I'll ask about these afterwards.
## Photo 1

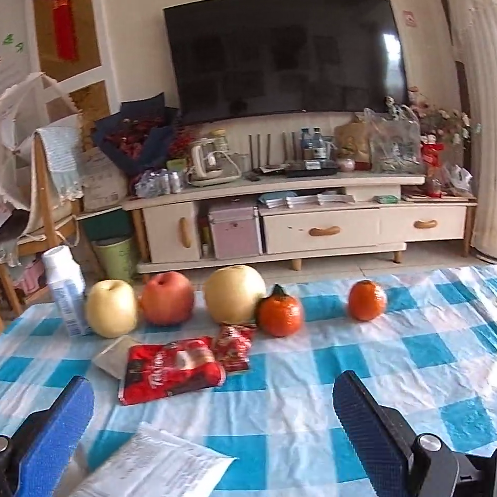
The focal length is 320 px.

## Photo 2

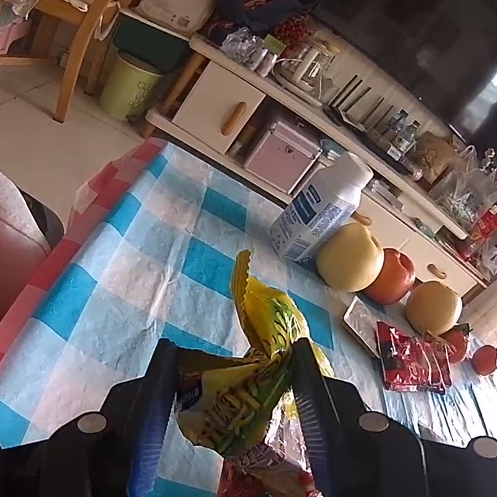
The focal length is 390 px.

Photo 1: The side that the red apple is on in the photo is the left.
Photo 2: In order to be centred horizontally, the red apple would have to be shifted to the left.
